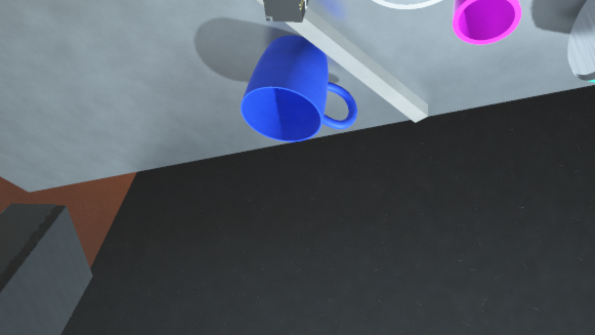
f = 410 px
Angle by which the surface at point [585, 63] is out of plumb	0°
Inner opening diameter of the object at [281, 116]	0.09 metres
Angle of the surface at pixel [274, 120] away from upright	1°
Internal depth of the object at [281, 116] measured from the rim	0.08 metres
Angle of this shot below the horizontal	32°
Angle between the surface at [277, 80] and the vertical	0°
